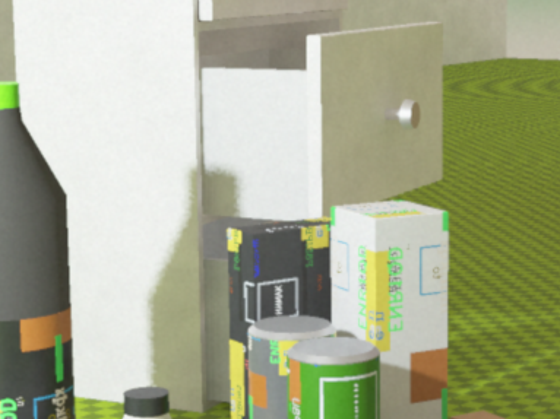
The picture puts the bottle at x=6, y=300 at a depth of 43.3 inches.
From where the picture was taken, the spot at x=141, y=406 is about 41.8 inches away.
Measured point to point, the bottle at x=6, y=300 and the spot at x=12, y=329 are 0.8 inches apart.
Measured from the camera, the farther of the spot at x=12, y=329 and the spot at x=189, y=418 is the spot at x=189, y=418.
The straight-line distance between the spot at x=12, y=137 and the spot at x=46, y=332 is 5.3 inches.
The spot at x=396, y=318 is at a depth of 48.4 inches.
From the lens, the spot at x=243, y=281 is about 50.4 inches away.
